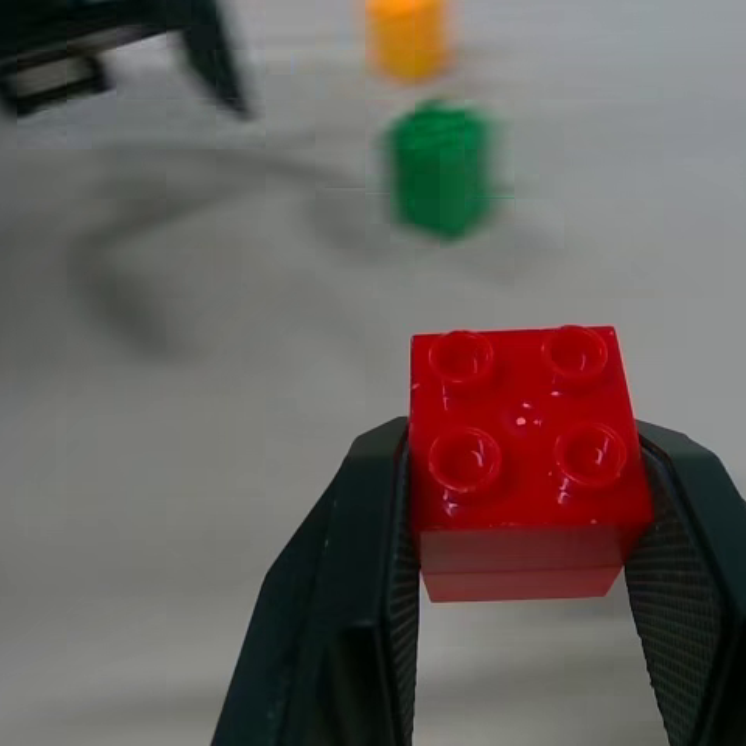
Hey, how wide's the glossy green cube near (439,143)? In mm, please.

38

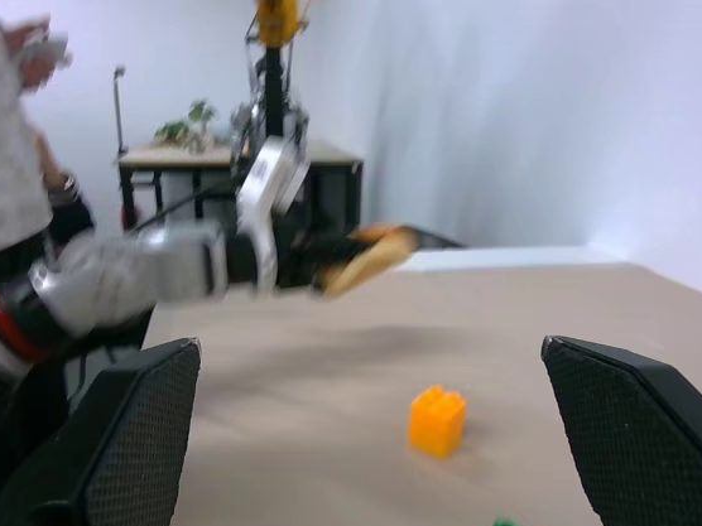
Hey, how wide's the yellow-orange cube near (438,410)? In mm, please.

40

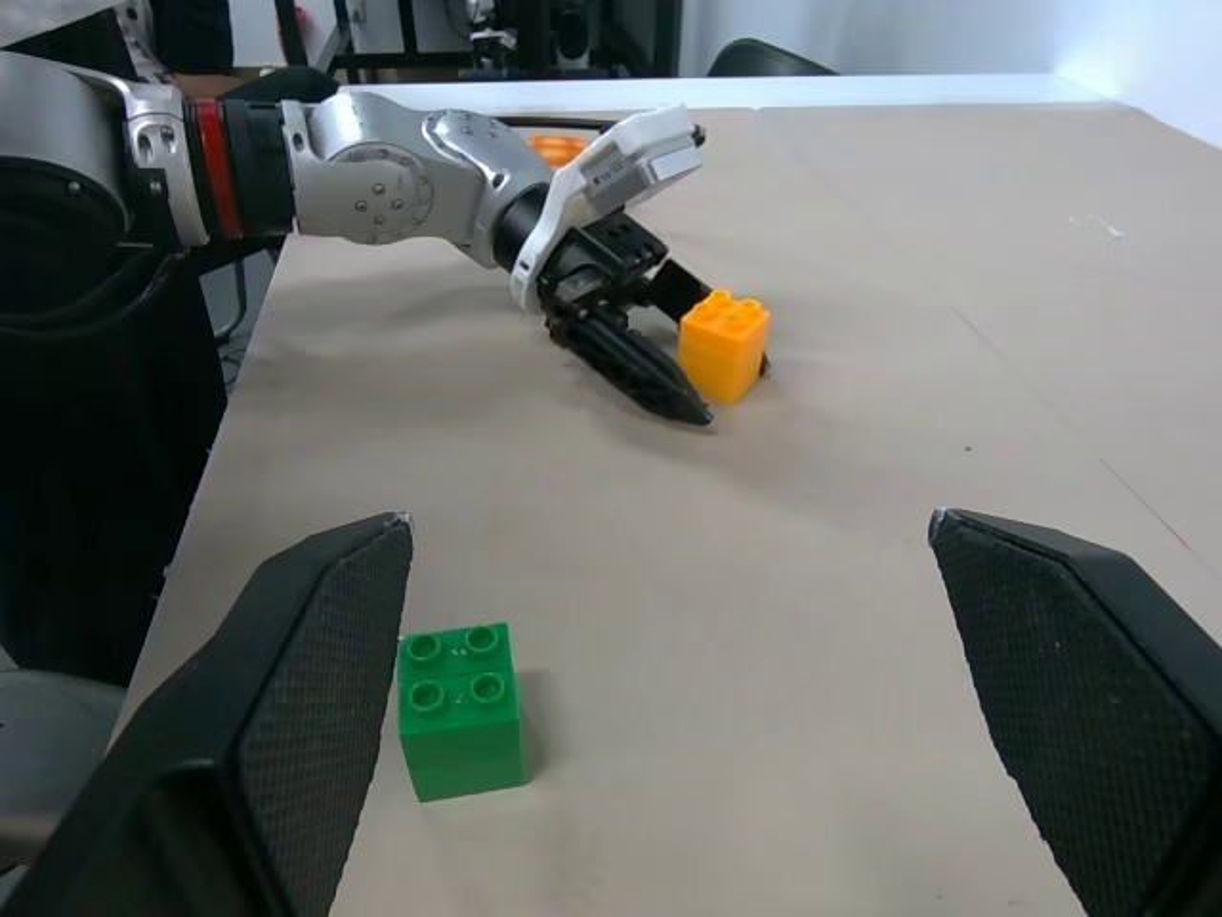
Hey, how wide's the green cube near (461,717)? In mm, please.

30

